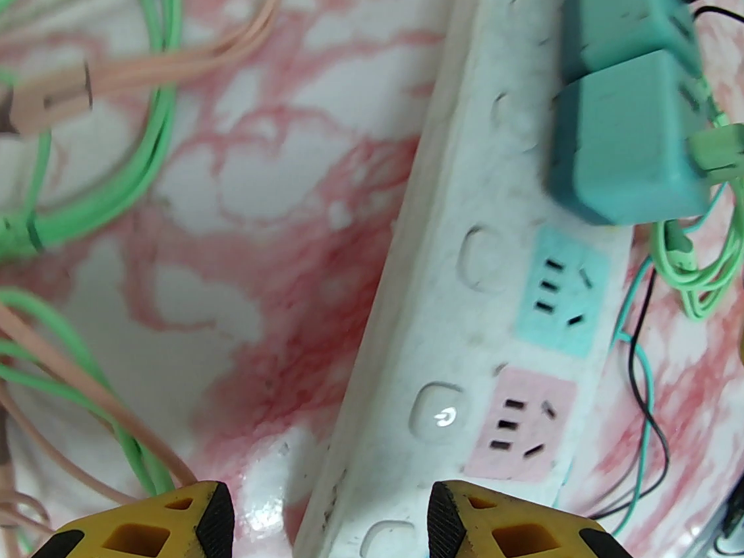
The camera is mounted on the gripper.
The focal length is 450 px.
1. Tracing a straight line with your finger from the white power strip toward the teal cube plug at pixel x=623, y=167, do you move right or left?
right
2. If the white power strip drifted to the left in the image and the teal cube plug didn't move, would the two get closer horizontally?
no
